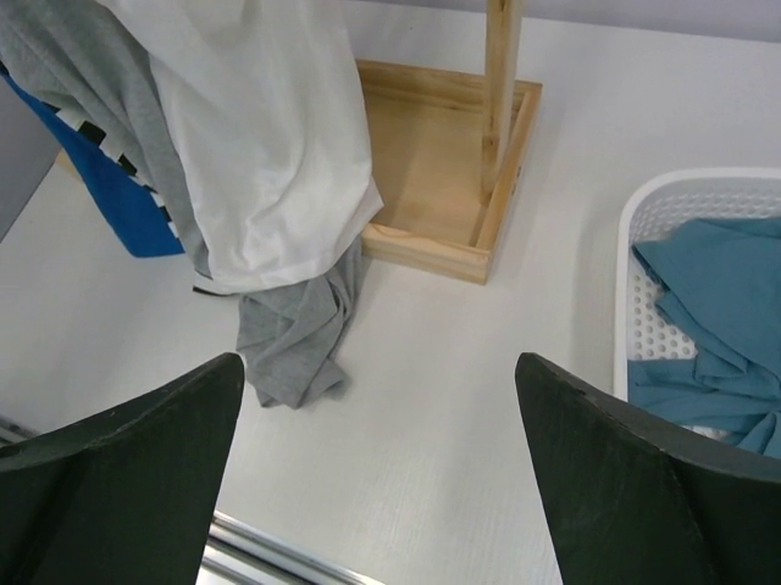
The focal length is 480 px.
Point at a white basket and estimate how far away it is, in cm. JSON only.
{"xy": [676, 198], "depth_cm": 44.8}
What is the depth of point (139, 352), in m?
0.547
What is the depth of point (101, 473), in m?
0.075
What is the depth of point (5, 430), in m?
0.533
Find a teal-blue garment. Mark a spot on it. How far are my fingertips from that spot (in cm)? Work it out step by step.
Where the fingertips would meet: pixel (378, 361), depth: about 14.9 cm
Teal-blue garment: pixel (716, 268), depth: about 44.7 cm
Ahead = object depth - fingertip depth = 44.7 - 14.9 = 29.8 cm
Right of the fingertips: about 31.2 cm
Down from the fingertips: about -4.6 cm
Total distance = sqrt(ahead^2 + right^2 + down^2) = sqrt(29.8^2 + 31.2^2 + (-4.6)^2) = 43.4 cm
